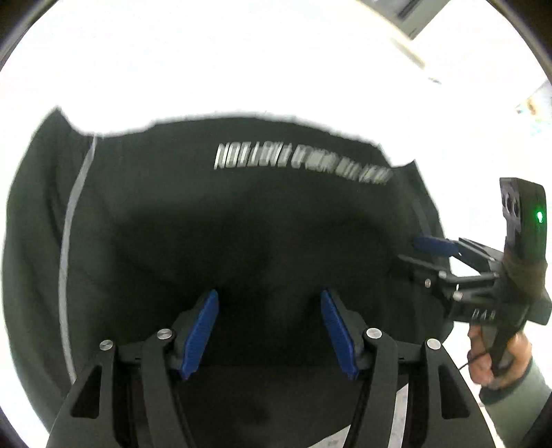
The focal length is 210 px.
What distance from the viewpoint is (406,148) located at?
0.377 meters

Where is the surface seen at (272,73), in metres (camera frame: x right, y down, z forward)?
(-0.004, -0.290, 0.306)

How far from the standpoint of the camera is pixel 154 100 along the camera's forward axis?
21.4 cm

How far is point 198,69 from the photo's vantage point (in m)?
0.251

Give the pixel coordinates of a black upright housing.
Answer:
(524,221)

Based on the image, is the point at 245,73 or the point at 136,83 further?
the point at 245,73

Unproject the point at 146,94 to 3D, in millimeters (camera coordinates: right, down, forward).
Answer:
(-180, -193, 210)

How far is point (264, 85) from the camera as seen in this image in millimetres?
291

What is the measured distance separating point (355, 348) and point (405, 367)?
2.5 centimetres

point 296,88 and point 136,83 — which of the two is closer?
point 136,83

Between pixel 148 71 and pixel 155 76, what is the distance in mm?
22

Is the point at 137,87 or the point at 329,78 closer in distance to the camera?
the point at 137,87

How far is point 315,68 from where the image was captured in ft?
1.124

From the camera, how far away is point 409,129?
1.322 ft

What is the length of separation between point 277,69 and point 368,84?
0.228 m

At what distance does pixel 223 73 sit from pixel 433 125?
0.598 meters

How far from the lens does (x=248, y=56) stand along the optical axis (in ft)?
0.973

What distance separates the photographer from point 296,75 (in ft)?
1.063

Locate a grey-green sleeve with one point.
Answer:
[517, 403]
